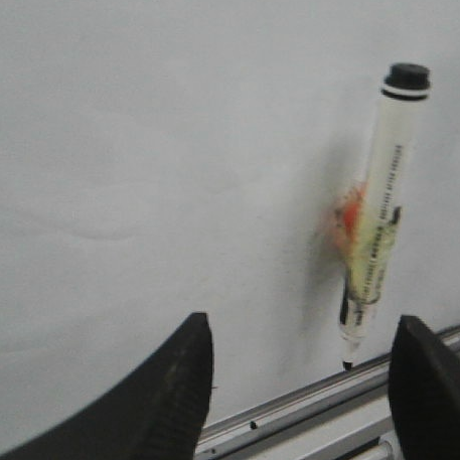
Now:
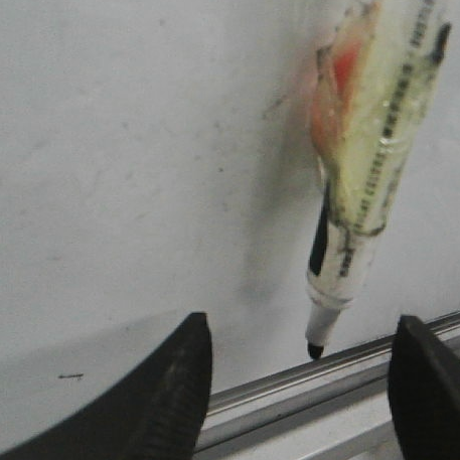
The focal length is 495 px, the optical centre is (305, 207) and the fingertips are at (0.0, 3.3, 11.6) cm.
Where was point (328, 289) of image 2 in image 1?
[350, 332]
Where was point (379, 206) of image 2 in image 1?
[374, 288]
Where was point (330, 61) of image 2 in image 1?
[342, 216]
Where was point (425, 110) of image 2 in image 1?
[393, 242]
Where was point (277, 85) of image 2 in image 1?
[315, 227]
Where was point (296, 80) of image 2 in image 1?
[325, 222]
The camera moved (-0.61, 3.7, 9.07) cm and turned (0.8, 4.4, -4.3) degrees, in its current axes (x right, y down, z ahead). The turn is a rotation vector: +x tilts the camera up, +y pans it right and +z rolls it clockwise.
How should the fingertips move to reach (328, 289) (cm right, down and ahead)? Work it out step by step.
In image 1: (350, 332)
Lens distortion: small
Without the rotation = (350, 332) rotated by (-0.8, -4.4, 4.3) degrees = (302, 341)
Disparity in y = 341 - 289 = 52 px
Pixels from centre = 341 - 207 = 134 px
Depth = (focal length * move down - pixels from centre * move ahead) / disparity = (495 * 3.7 - 134 * 9.07) / 52 = (1831.5 - 1215.38) / 52 = 616.12 / 52 = 11.8 cm
Right of the camera = (x - centre x) * depth / focal length = (328 - 305) * 11.8 / 495 = 0.5 cm
Down from the camera = (y - centre y) * depth / focal length = (289 - 207) * 11.8 / 495 = 2.0 cm
Offset = (right, down, depth) - fingertips = (0.5, 2.0, 11.8) - (0.0, 3.3, 11.6) = (0.5, -1.3, 0.2) cm
Between the fingers? maybe
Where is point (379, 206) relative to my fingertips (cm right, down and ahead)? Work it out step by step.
In image 1: (374, 288)
Lens distortion: small
Without the rotation = (374, 288) rotated by (-0.8, -4.4, 4.3) degrees = (329, 298)
Disparity in y = 298 - 206 = 92 px
Pixels from centre = 298 - 207 = 91 px
Depth = (focal length * move down - pixels from centre * move ahead) / disparity = (495 * 3.7 - 91 * 9.07) / 92 = (1831.5 - 825.37) / 92 = 1006.13 / 92 = 10.9 cm
Right of the camera = (x - centre x) * depth / focal length = (379 - 305) * 10.9 / 495 = 1.6 cm
Down from the camera = (y - centre y) * depth / focal length = (206 - 207) * 10.9 / 495 = 0.0 cm
Offset = (right, down, depth) - fingertips = (1.6, 0.0, 10.9) - (0.0, 3.3, 11.6) = (1.6, -3.3, -0.7) cm
Between the fingers? no
